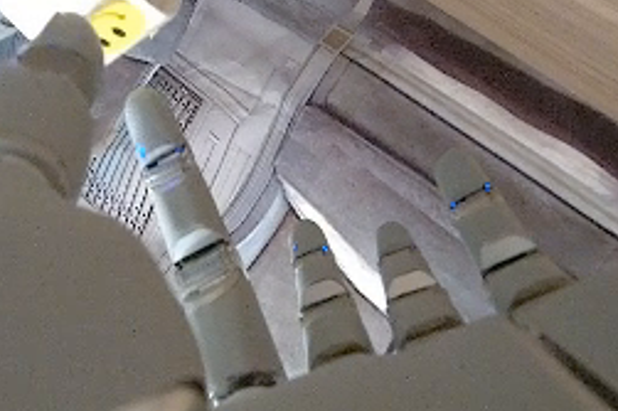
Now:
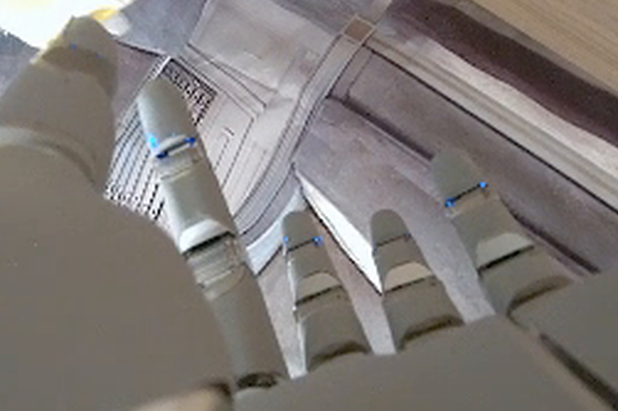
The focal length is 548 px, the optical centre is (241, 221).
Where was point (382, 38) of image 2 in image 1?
[358, 46]
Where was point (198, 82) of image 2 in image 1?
[186, 89]
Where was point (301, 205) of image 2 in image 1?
[284, 208]
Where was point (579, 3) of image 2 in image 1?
[534, 16]
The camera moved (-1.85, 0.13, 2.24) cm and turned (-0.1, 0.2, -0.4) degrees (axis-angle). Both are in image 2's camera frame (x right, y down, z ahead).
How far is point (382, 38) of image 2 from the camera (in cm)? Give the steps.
Same point in image 1: (358, 46)
Lens distortion: small, but non-square pixels can throw off triangulation
Depth by eye ≈ 51.3 cm
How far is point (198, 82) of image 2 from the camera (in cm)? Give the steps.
Same point in image 1: (186, 89)
Lens distortion: small, but non-square pixels can throw off triangulation
Depth by eye ≈ 61.6 cm
